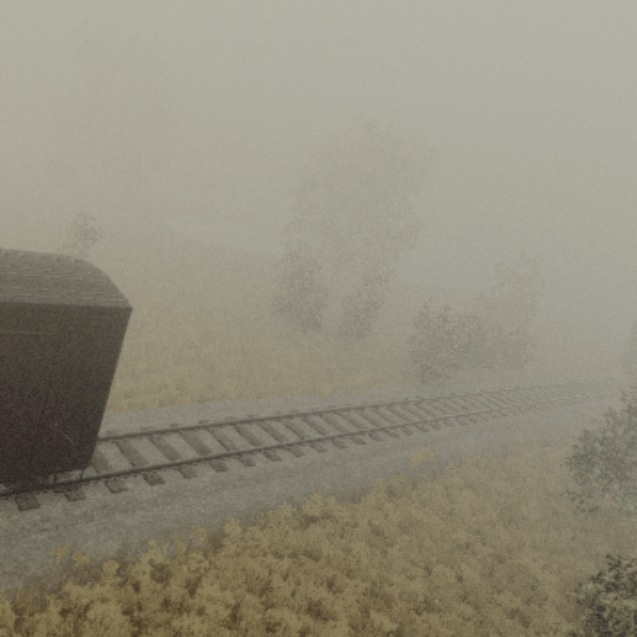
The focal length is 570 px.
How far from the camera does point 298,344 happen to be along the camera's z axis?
3038 centimetres

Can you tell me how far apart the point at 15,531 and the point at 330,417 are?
1219cm

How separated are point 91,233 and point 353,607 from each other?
23.3m

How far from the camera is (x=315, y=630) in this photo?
12083 mm

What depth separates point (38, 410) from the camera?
10.8 meters

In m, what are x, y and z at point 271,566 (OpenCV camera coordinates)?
(-1.14, 5.59, 13.82)

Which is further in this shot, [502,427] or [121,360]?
[502,427]

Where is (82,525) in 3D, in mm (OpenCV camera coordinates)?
(-5104, 4383, 12518)

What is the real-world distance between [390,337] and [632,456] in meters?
19.6

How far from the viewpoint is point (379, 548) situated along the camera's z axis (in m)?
15.7

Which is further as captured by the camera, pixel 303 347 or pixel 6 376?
pixel 303 347

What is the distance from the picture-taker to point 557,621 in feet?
50.1

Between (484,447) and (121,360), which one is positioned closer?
(121,360)

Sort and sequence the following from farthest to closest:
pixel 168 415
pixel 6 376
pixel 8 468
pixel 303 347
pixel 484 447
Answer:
pixel 303 347
pixel 484 447
pixel 168 415
pixel 8 468
pixel 6 376

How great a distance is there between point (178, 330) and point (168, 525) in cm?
1411

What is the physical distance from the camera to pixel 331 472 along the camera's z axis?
726 inches

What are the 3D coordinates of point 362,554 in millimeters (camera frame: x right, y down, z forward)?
(1018, 5778, 15210)

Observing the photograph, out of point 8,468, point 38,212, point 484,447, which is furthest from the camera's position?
point 38,212

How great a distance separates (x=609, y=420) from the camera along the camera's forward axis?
23367 millimetres
